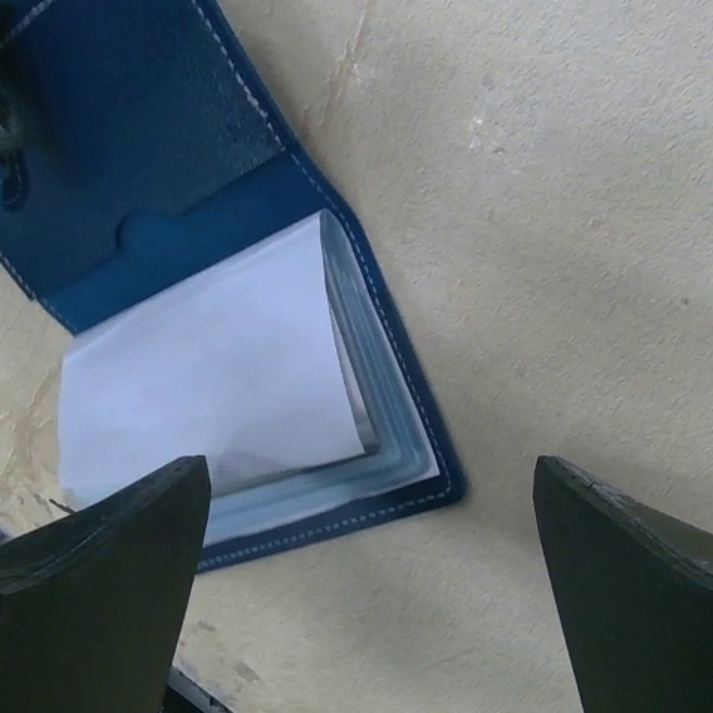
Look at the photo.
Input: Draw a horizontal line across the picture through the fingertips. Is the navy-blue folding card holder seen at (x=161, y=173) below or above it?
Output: In the picture, the navy-blue folding card holder seen at (x=161, y=173) is above the fingertips.
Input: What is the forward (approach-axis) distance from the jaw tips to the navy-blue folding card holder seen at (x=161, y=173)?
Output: The approach-axis offset between the TCP and the navy-blue folding card holder seen at (x=161, y=173) is 0.063m.
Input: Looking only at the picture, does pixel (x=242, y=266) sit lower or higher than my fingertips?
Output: In the picture, pixel (x=242, y=266) appears higher than the fingertips.
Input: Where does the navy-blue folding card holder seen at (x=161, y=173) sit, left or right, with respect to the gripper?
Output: From the hand's current position, the navy-blue folding card holder seen at (x=161, y=173) is to the left.
